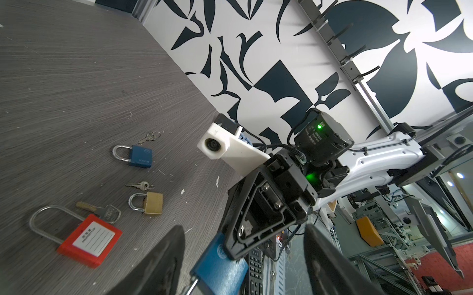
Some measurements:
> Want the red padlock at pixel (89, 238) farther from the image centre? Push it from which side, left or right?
Right
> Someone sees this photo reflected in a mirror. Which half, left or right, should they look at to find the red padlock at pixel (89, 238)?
Right
